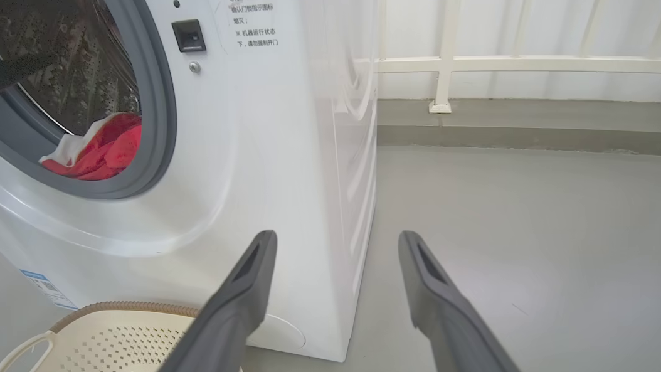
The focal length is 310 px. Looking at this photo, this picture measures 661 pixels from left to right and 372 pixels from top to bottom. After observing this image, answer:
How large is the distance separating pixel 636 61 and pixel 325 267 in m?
1.223

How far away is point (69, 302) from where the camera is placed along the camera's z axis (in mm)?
553

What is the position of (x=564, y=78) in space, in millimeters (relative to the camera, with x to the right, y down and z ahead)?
(841, -385, 1121)

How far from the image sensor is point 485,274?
61.1 cm

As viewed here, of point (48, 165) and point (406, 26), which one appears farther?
point (406, 26)

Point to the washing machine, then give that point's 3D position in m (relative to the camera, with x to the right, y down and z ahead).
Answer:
(278, 153), at (-0.045, -0.027, 0.263)

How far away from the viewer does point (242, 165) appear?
0.278 meters

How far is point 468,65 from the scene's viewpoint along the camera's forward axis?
1.085 m

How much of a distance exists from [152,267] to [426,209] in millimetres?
640

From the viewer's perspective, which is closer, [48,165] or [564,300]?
[48,165]

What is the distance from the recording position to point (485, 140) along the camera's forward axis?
3.411 feet

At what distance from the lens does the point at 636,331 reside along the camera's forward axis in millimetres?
478

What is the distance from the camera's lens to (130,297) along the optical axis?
475 mm

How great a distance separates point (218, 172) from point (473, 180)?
79.1cm

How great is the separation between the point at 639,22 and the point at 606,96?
0.253m

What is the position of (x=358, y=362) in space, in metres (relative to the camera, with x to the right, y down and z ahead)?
(0.046, 0.290, 0.480)

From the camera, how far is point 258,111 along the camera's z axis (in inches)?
9.64

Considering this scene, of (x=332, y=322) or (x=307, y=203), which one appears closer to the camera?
(x=307, y=203)
